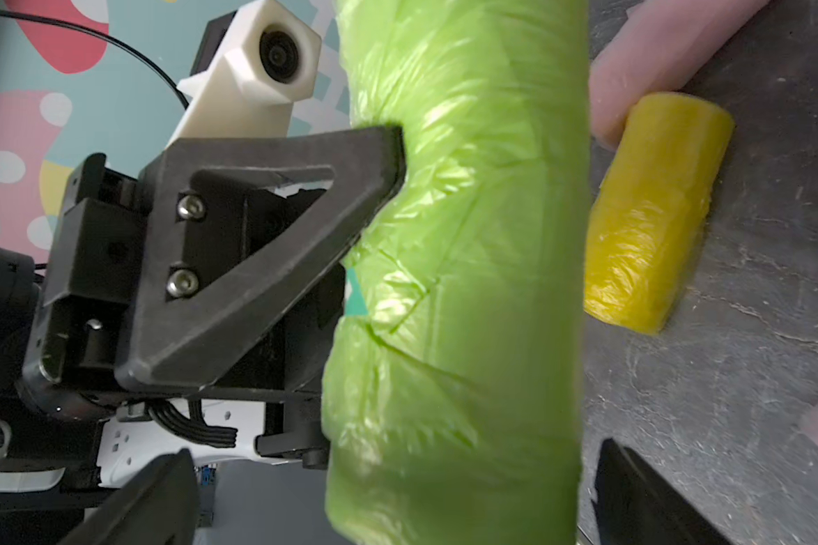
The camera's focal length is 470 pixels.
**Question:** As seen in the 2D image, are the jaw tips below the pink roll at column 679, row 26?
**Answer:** Yes

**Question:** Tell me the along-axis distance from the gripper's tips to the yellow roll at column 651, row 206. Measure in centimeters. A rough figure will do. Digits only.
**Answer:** 19

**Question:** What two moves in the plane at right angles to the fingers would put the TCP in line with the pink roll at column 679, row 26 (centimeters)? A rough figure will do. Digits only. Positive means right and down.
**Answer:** (18, -6)

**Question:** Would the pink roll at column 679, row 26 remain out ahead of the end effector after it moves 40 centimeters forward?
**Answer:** No

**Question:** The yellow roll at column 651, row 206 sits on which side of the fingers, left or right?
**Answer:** right

